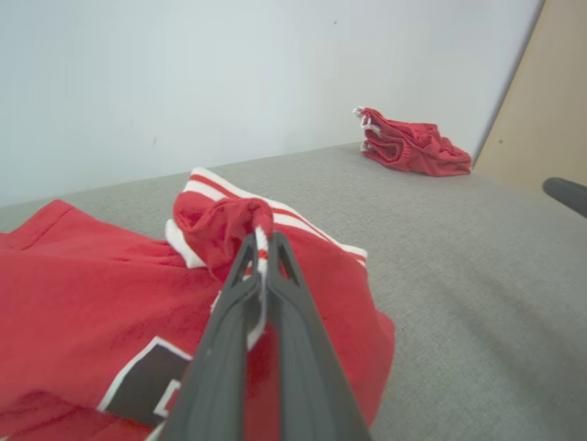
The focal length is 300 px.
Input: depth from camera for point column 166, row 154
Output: I'd estimate 536 mm.
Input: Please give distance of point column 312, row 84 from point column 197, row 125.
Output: Around 275 mm.
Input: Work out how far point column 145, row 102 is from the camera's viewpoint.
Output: The depth is 475 mm.
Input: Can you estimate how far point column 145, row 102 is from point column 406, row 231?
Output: About 446 mm, straight-line.
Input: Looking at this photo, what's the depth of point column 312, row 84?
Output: 663 mm.
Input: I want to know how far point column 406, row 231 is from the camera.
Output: 332 mm.
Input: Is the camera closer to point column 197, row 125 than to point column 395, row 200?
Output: Nope.
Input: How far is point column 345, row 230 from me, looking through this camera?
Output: It's roughly 314 mm from the lens.
